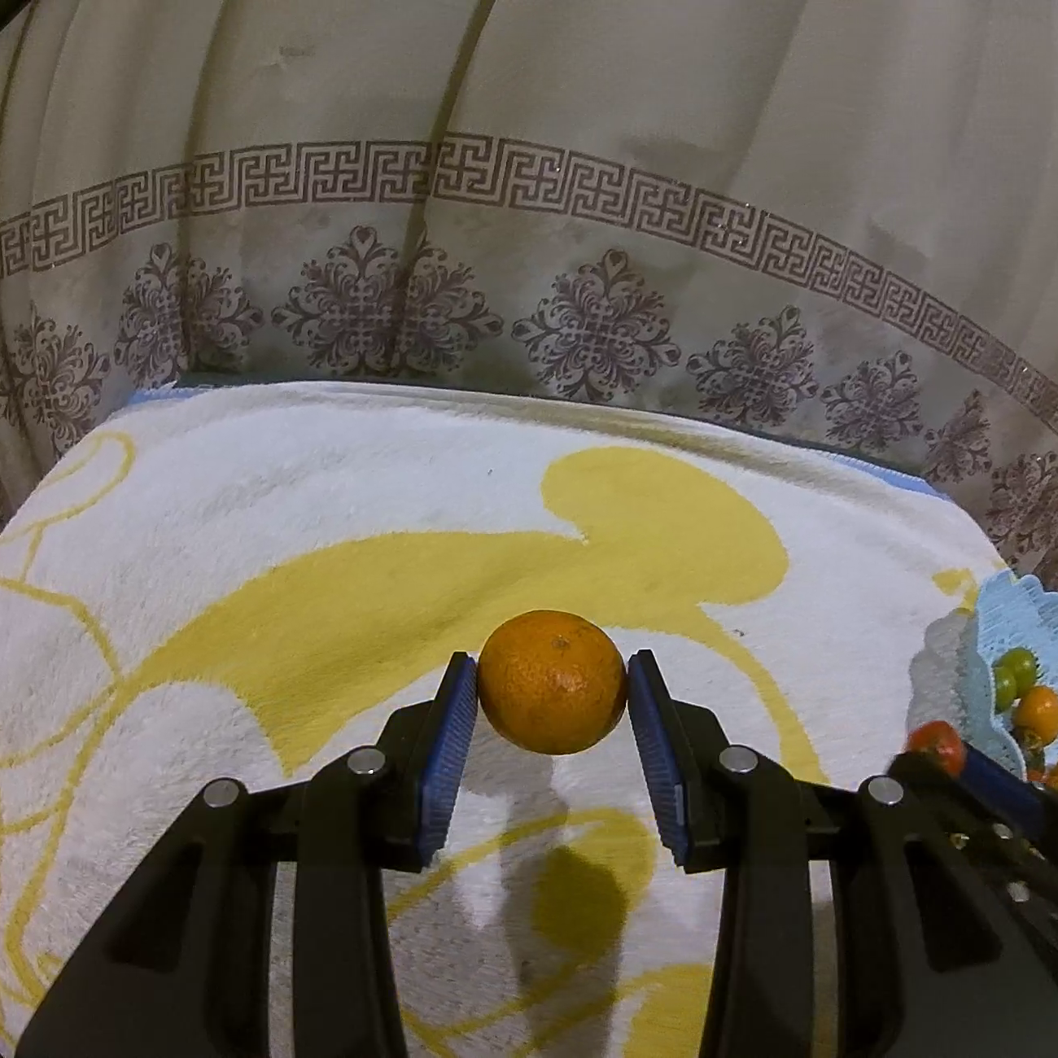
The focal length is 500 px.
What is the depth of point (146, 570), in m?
0.176
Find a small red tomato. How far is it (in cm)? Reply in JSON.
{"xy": [939, 740], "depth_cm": 11.8}
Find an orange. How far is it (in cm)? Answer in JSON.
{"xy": [550, 677], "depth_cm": 11.4}
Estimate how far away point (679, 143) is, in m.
0.271
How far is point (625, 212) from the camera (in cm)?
31.2
